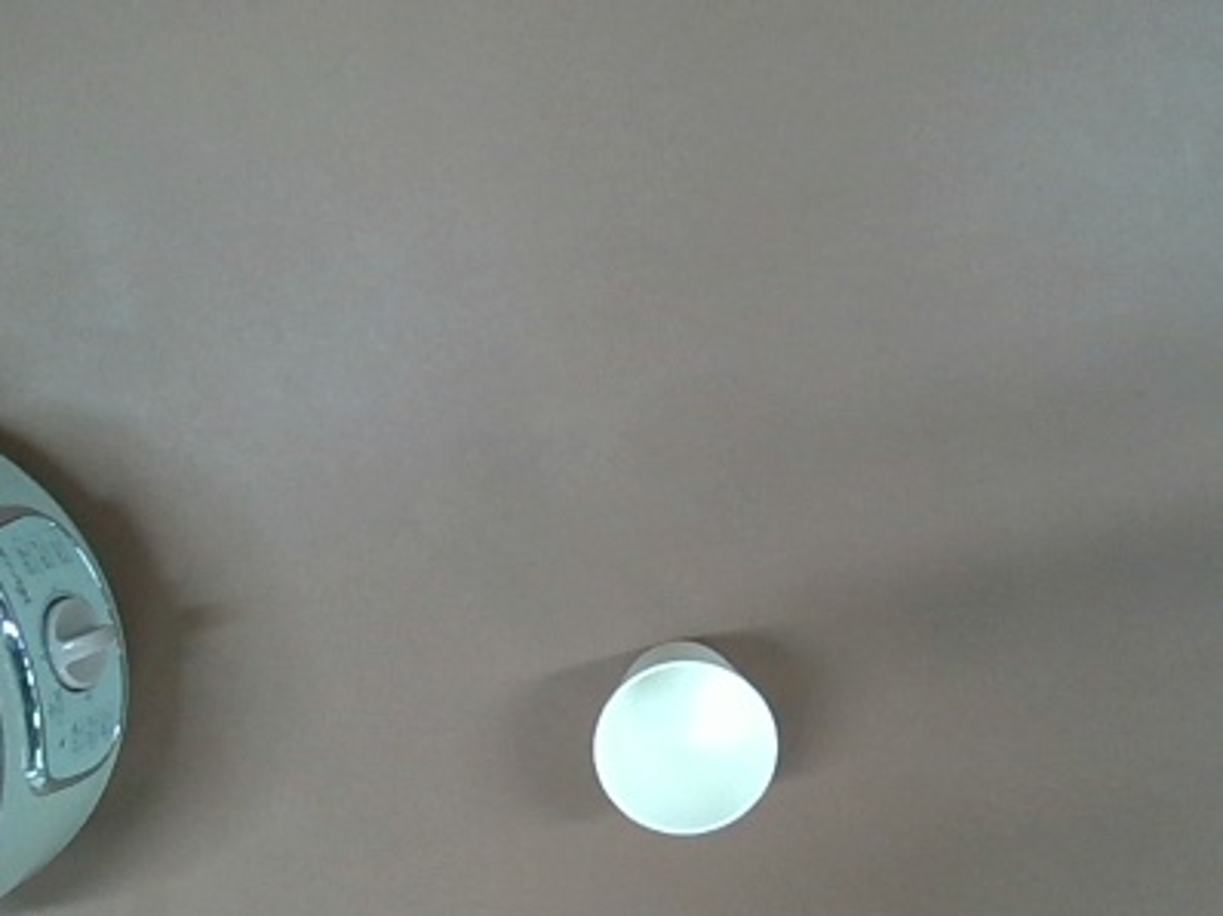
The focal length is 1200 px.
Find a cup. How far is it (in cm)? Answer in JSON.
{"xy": [689, 742], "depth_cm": 50.3}
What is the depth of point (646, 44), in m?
0.54
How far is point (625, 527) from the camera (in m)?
0.57
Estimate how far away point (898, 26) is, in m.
0.53
